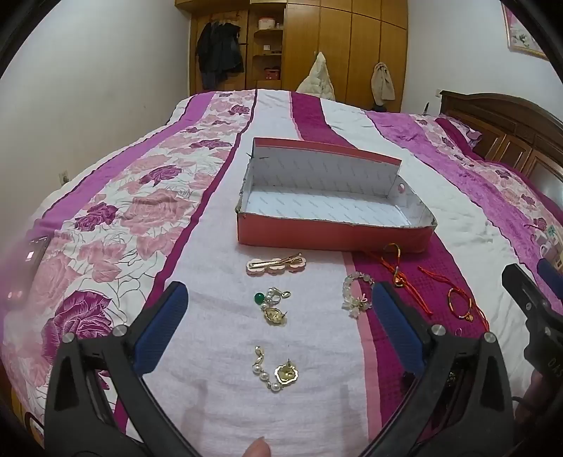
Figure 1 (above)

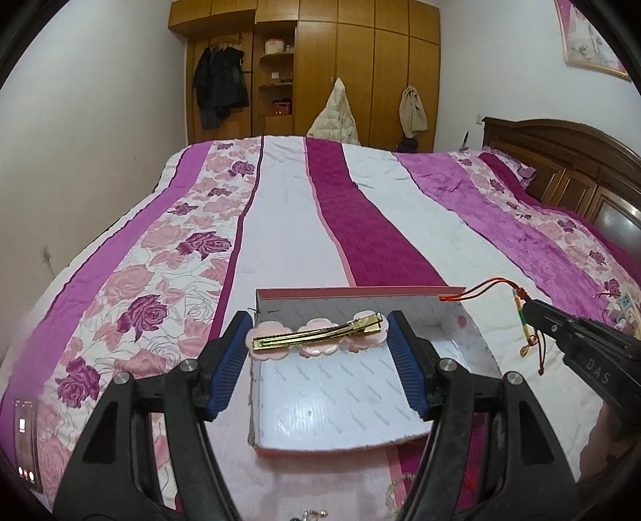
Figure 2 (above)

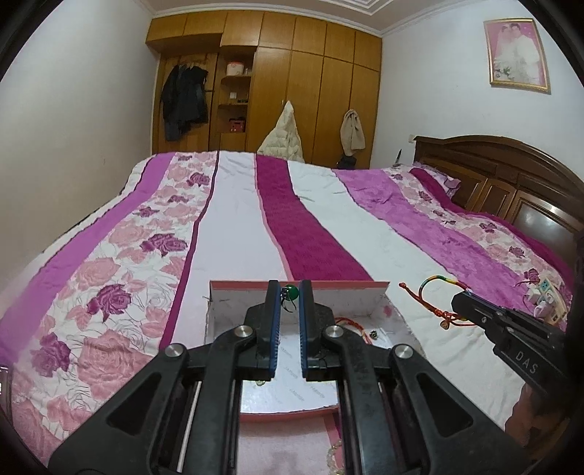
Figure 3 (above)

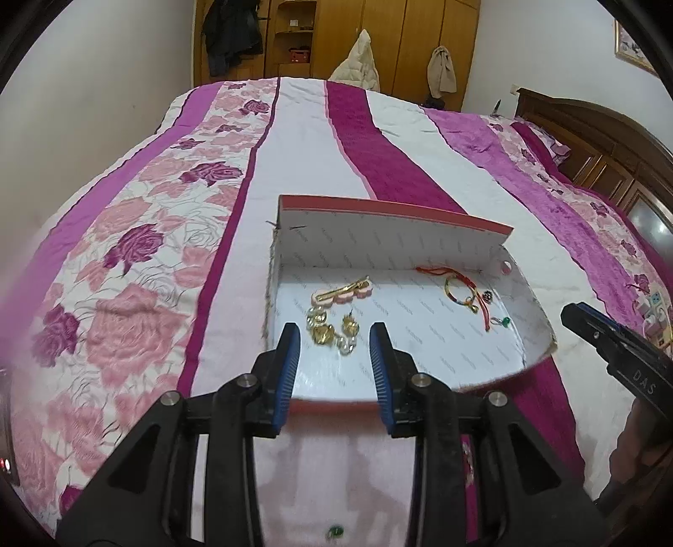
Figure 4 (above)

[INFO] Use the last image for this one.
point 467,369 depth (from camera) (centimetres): 21
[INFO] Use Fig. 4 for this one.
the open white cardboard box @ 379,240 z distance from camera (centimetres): 27
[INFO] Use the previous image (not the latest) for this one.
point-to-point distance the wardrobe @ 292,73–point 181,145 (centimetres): 173
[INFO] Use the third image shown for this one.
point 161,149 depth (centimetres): 264
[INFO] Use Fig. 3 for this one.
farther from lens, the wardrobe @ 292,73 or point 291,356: wardrobe @ 292,73
